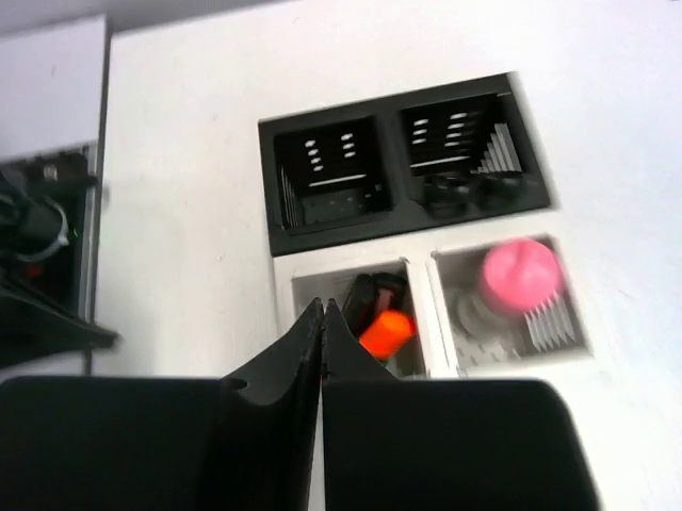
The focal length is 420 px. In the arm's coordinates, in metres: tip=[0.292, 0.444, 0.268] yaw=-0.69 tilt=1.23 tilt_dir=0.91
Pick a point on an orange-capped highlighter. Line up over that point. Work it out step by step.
Orange-capped highlighter: pixel (386, 328)
Going straight down, the gripper lands at: (360, 370)
Offset right in the image ≈ 0.023 m
Offset up in the image ≈ 0.015 m
Image right, in the arm's axes = (cos(yaw), sin(yaw)) = (cos(-0.69), sin(-0.69)) = (0.771, -0.637)
Image up, in the arm's axes = (-sin(yaw), cos(yaw)) = (0.637, 0.771)
Move = offset right · image right + offset up · image up = 0.023 · (0.771, -0.637) + 0.015 · (0.637, 0.771) = (0.027, -0.003) m
Goal = tip + move = (0.292, 0.444) + (0.027, -0.003) = (0.319, 0.441) m
Distance to move = √(0.027² + (-0.003)²) = 0.027 m
Lined up already (within 0.02 m)? 0.027 ≥ 0.02, so no
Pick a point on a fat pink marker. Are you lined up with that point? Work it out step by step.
Fat pink marker: pixel (517, 272)
Going straight down, the gripper lands at: (360, 370)
Offset right in the image ≈ 0.096 m
Offset up in the image ≈ 0.038 m
Image right, in the arm's axes = (cos(yaw), sin(yaw)) = (cos(-0.69), sin(-0.69)) = (0.771, -0.637)
Image up, in the arm's axes = (-sin(yaw), cos(yaw)) = (0.637, 0.771)
Move = offset right · image right + offset up · image up = 0.096 · (0.771, -0.637) + 0.038 · (0.637, 0.771) = (0.098, -0.032) m
Goal = tip + move = (0.292, 0.444) + (0.098, -0.032) = (0.390, 0.412) m
Distance to move = √(0.098² + (-0.032)²) = 0.103 m
Lined up (within 0.02 m)? 0.103 ≥ 0.02, so no
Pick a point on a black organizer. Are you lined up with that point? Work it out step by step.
Black organizer: pixel (390, 160)
Going straight down, the gripper lands at: (360, 370)
Offset right in the image ≈ 0.029 m
Offset up in the image ≈ 0.128 m
Image right, in the arm's axes = (cos(yaw), sin(yaw)) = (cos(-0.69), sin(-0.69)) = (0.771, -0.637)
Image up, in the arm's axes = (-sin(yaw), cos(yaw)) = (0.637, 0.771)
Move = offset right · image right + offset up · image up = 0.029 · (0.771, -0.637) + 0.128 · (0.637, 0.771) = (0.104, 0.080) m
Goal = tip + move = (0.292, 0.444) + (0.104, 0.080) = (0.396, 0.524) m
Distance to move = √(0.104² + 0.080²) = 0.131 m
Lined up (within 0.02 m)? 0.131 ≥ 0.02, so no
